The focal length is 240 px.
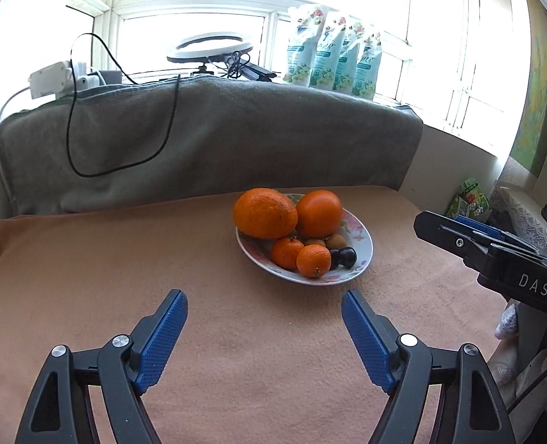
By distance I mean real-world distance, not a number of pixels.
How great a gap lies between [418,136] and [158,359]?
1.855ft

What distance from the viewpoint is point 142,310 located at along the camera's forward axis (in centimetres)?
20.8

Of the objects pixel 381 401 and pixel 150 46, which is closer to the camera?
pixel 381 401

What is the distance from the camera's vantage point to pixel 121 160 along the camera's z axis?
0.910ft

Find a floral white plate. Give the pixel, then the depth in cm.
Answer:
(362, 250), 29.2 cm

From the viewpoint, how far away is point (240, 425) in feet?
0.440

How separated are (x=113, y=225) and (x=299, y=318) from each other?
29.2cm

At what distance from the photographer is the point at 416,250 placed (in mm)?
342

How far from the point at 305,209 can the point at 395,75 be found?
1.416m

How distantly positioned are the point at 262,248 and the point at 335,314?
0.118 m

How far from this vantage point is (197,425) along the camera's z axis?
0.128 meters

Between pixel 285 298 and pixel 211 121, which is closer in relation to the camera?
pixel 285 298

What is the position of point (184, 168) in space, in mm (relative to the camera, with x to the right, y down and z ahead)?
(-124, -75, 309)

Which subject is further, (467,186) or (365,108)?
(467,186)

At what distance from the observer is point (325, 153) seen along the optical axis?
39.6 cm

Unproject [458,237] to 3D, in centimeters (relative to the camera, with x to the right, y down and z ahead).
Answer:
(10.6, 0.8, 10.5)

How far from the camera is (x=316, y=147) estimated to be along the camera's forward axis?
38.1 centimetres

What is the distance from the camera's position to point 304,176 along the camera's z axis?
16.33 inches
